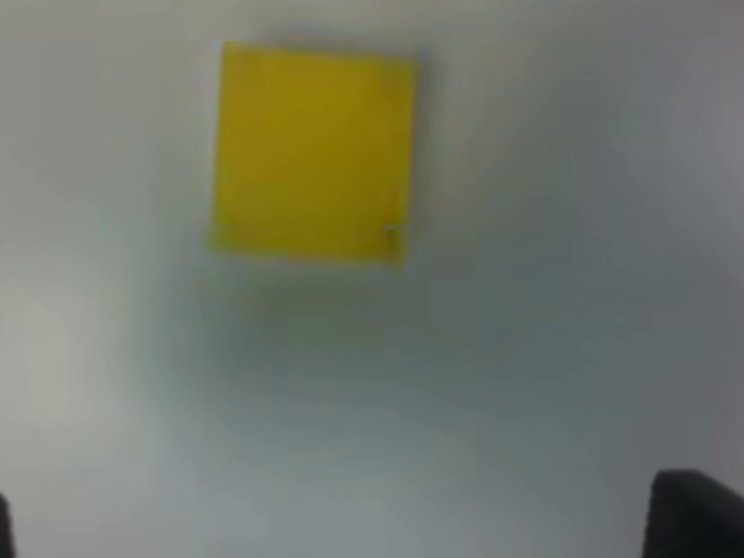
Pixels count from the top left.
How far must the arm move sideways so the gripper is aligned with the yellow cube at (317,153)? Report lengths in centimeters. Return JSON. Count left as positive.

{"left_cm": -0.6}

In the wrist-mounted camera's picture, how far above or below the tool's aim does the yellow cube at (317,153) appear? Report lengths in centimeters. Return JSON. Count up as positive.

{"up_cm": 3.1}

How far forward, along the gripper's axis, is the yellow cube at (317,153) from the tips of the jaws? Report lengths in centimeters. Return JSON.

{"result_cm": 8.1}

